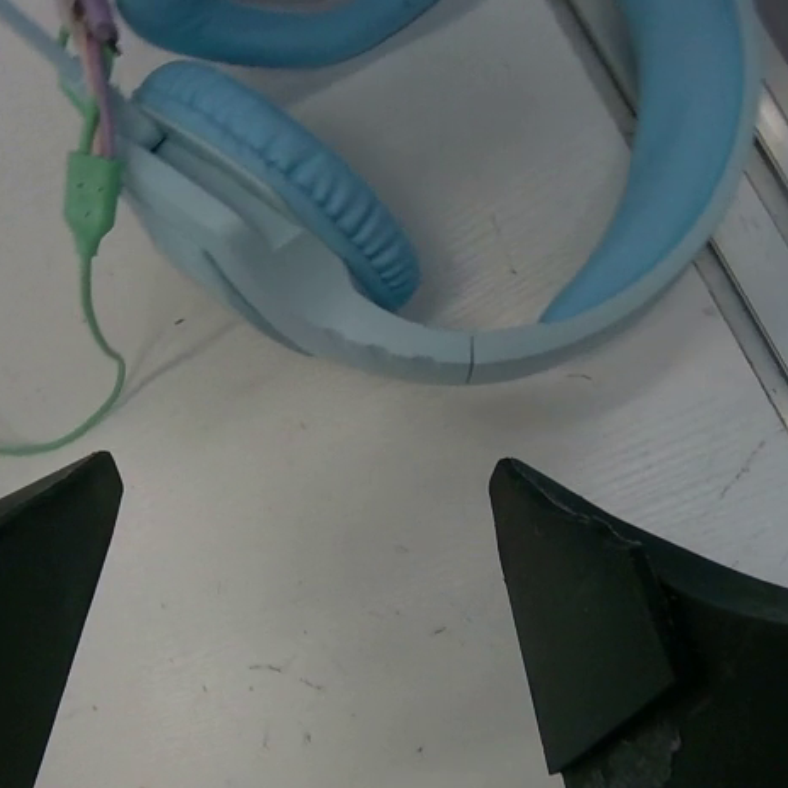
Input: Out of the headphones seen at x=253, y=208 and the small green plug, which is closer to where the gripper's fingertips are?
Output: headphones
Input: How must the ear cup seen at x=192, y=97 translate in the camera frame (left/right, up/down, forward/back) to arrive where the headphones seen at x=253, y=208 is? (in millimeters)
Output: 18 right, 33 down, 1 back
